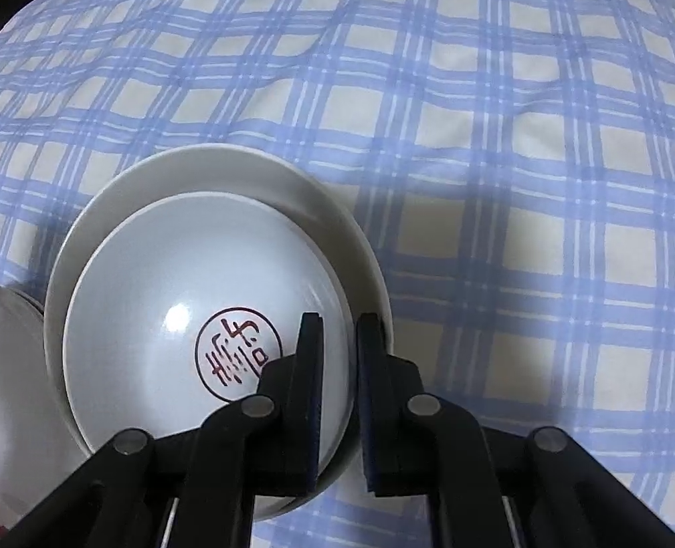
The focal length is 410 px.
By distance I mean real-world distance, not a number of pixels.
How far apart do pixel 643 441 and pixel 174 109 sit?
1.018 feet

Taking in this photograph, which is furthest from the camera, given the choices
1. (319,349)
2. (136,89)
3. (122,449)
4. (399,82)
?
(136,89)

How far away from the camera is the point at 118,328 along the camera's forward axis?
152mm

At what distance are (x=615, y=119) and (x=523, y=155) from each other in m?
0.065

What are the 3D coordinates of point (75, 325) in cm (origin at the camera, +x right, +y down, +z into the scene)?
(-10.2, 2.3, 13.8)

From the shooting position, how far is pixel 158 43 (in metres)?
0.247

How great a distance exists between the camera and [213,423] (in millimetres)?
77

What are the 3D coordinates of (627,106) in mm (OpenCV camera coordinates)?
(164, -88, 175)

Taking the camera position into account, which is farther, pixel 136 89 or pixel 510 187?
pixel 136 89

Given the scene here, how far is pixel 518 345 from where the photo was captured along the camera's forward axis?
16.2 cm

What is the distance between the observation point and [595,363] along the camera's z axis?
15.1 cm

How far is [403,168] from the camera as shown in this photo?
193mm

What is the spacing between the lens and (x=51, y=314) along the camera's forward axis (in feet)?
0.454

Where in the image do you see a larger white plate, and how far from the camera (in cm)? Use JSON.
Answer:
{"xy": [232, 178], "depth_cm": 13.9}

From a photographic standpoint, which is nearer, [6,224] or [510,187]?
[510,187]

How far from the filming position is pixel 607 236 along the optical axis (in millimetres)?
164

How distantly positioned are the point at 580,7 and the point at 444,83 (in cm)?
13.9

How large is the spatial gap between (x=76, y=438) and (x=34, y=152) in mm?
224
